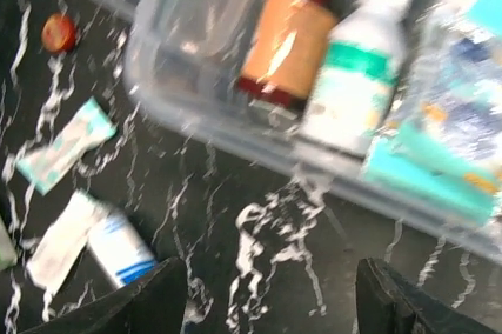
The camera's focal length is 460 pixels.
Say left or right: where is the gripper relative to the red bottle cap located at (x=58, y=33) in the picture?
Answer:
right
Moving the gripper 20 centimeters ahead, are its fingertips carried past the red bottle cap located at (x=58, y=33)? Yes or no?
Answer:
no
